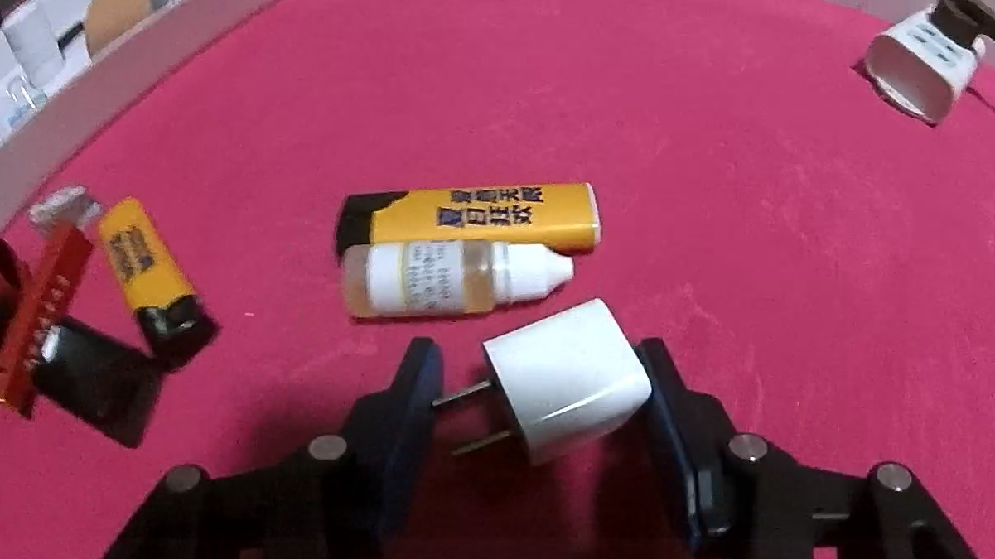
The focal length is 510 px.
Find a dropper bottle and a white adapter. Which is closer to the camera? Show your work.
Dropper bottle: pixel (451, 283), depth: about 12.8 cm
White adapter: pixel (924, 64), depth: about 19.5 cm
Comparison: 12.8 < 19.5
Closer to the camera: dropper bottle
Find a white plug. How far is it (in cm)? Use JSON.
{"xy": [572, 391], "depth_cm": 9.6}
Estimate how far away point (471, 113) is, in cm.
19.8
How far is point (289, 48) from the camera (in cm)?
23.4
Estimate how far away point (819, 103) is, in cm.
20.9
